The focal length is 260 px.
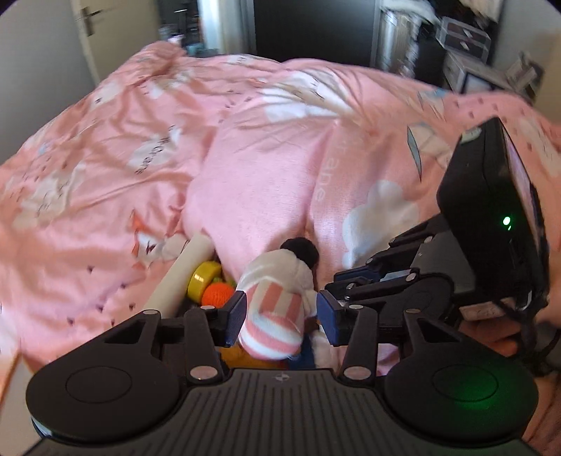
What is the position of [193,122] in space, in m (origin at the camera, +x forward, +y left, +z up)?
(0.549, 0.204, 0.262)

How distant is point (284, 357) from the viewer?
192 millimetres

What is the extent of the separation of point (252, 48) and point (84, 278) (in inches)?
80.92

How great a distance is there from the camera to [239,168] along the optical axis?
30.8cm

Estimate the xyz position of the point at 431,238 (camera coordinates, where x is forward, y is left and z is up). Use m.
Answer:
(0.159, -0.104, -0.003)

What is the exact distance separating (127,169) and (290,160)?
37.5 centimetres

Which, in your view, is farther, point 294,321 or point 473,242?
point 294,321

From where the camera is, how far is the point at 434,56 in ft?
3.610

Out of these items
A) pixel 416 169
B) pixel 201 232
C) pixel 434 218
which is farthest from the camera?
pixel 201 232

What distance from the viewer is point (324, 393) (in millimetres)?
53

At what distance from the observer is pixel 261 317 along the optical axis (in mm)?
182

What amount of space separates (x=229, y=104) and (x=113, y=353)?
1.871 feet

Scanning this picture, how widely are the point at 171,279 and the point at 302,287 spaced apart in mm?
157

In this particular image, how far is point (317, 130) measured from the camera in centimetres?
30.6

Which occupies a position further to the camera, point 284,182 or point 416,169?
point 284,182

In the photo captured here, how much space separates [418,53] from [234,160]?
5.395ft

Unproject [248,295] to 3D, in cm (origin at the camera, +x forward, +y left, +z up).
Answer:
(19.8, 2.5, -4.7)

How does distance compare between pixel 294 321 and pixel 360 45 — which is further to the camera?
pixel 360 45

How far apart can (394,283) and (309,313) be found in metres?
0.089

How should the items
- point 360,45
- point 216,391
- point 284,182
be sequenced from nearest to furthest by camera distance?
1. point 216,391
2. point 284,182
3. point 360,45

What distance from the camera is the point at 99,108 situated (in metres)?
0.694

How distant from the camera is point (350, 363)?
64 millimetres

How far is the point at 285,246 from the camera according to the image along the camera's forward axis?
0.256 meters
